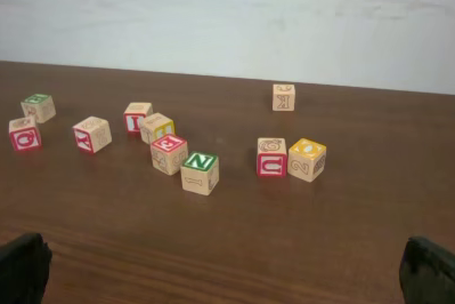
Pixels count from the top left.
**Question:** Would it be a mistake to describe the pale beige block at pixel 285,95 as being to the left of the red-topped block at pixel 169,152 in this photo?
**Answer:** Yes

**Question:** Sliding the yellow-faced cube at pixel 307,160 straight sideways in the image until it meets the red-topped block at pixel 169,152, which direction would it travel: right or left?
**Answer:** Left

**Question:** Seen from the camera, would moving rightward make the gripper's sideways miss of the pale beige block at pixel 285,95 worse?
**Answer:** No

